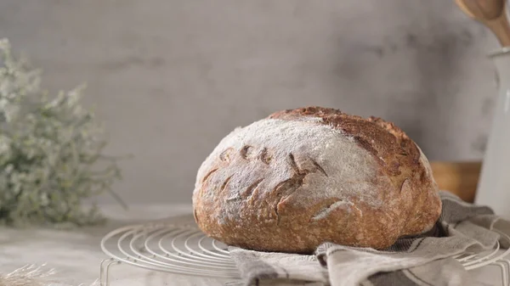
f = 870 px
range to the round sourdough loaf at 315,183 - 29.3 inches.
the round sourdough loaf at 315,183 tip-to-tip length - 8.3 inches.
